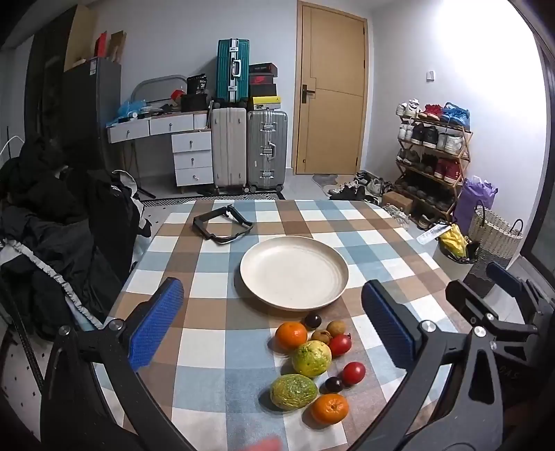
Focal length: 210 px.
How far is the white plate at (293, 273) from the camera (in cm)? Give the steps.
Real size ≈ 19.6 cm
Edges: (240, 273), (348, 273)
Apparent size = 348 − 240 = 108 px
Depth = focal length × real size / apparent size = 210 × 19.6 / 108 = 38.1 cm
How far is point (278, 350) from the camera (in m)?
0.250
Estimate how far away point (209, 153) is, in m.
1.714
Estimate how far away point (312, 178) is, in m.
2.383
